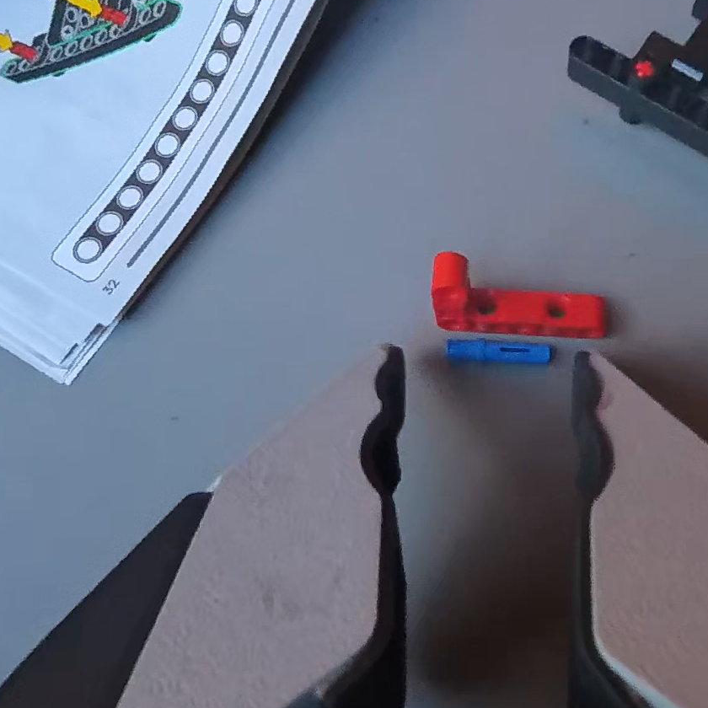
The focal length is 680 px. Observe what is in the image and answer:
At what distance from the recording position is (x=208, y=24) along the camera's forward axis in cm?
19.1

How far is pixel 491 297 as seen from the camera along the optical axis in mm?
155

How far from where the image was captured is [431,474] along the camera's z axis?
0.496ft

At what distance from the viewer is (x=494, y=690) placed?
132 mm

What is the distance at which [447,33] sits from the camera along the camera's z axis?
0.631 ft

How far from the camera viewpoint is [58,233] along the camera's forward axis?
0.187 meters

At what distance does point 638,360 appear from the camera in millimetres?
150

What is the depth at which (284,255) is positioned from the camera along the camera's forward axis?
0.584 feet

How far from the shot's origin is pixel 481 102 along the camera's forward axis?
0.183 meters
